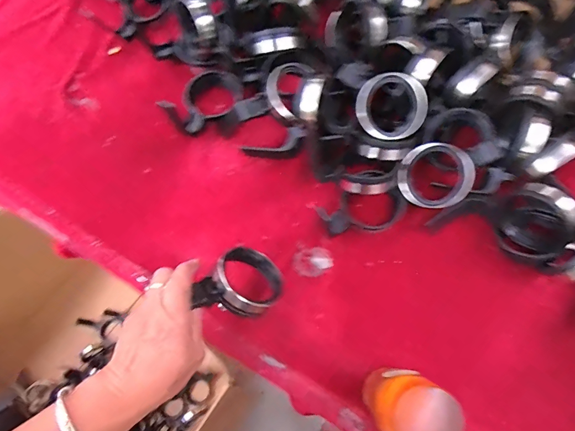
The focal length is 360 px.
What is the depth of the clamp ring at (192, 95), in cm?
46.4
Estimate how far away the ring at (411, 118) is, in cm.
40.6
